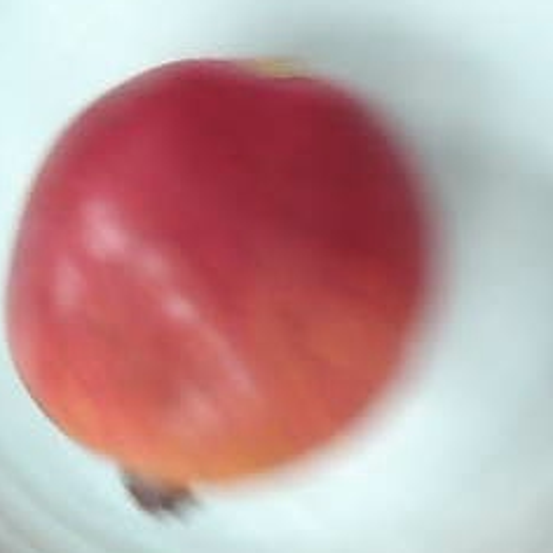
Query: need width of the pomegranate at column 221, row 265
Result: About 73 millimetres, judging by the image.
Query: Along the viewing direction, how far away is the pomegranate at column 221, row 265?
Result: Estimated at 153 millimetres.
